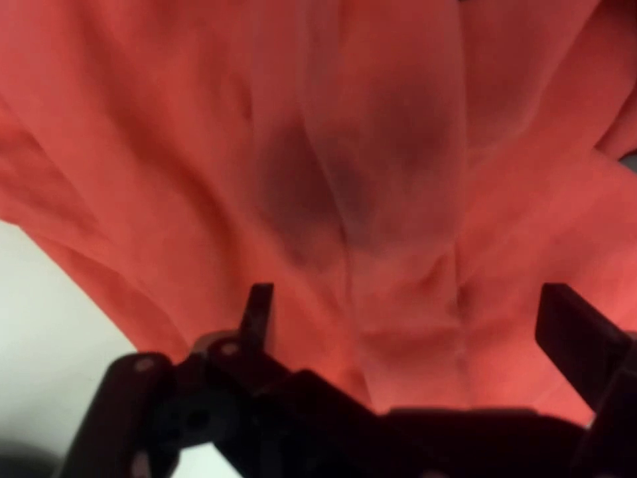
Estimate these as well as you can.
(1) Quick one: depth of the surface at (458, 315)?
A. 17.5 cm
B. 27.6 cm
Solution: A
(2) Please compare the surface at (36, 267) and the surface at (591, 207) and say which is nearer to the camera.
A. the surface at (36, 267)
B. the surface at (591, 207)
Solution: B
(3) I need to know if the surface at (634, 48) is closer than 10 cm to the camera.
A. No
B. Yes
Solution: A
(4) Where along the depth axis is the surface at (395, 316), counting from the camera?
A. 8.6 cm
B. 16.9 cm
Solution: B
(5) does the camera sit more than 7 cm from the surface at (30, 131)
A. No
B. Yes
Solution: B
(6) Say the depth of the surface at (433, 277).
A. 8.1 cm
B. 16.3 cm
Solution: B
